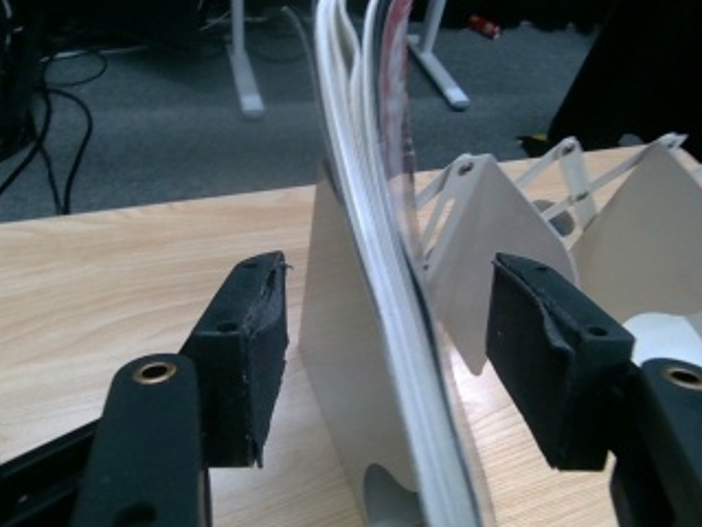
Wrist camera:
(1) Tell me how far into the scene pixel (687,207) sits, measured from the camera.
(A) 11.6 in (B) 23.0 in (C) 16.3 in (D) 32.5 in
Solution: A
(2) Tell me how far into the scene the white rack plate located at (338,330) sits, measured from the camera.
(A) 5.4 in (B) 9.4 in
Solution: B
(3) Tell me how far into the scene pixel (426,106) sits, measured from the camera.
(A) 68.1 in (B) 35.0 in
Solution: A
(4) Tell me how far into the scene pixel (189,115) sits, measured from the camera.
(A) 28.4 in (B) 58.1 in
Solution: B
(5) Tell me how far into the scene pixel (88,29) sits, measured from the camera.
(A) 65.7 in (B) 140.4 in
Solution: A
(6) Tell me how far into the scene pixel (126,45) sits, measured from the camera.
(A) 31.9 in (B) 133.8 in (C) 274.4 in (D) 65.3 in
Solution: D
